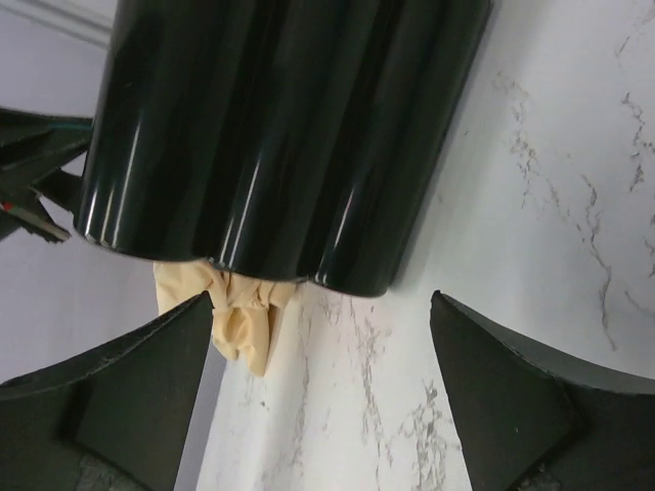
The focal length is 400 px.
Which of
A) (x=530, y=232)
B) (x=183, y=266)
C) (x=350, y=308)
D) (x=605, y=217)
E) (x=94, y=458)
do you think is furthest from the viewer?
(x=183, y=266)

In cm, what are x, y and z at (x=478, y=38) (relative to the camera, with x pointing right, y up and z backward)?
(8.9, 12.1, -23.0)

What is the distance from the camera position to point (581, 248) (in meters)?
0.159

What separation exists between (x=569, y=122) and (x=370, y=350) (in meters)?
0.176

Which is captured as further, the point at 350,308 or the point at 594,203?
the point at 350,308

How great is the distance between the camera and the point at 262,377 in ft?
1.445

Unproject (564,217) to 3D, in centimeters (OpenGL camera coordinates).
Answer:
(10.1, 1.2, -16.8)

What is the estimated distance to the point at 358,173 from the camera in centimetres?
22.1

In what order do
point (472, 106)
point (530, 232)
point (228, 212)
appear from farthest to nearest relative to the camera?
point (472, 106)
point (228, 212)
point (530, 232)

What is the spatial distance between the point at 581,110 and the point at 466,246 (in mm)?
81

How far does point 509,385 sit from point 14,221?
343 millimetres

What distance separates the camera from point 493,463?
9.7cm

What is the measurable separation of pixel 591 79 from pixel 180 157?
183mm

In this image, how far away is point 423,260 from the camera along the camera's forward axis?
243 mm

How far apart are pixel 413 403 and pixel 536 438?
157 millimetres

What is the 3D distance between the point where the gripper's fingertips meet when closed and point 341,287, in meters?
0.086

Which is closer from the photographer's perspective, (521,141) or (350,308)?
(521,141)

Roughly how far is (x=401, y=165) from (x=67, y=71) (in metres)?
0.480

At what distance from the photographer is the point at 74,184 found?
0.364 metres

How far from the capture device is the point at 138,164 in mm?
178

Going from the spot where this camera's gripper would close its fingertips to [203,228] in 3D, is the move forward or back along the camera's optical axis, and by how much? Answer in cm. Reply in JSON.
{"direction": "forward", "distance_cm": 4.9}

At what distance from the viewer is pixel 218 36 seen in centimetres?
17.3

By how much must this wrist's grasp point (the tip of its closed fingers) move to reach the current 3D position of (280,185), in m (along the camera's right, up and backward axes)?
(-0.021, 0.052, -0.057)

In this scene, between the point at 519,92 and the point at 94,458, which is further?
the point at 519,92

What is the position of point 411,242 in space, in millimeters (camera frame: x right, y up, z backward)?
(55, 2, -256)

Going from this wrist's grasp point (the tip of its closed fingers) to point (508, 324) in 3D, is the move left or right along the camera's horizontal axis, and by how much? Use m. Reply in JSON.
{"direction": "right", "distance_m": 0.085}

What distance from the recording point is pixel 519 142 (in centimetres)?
19.6
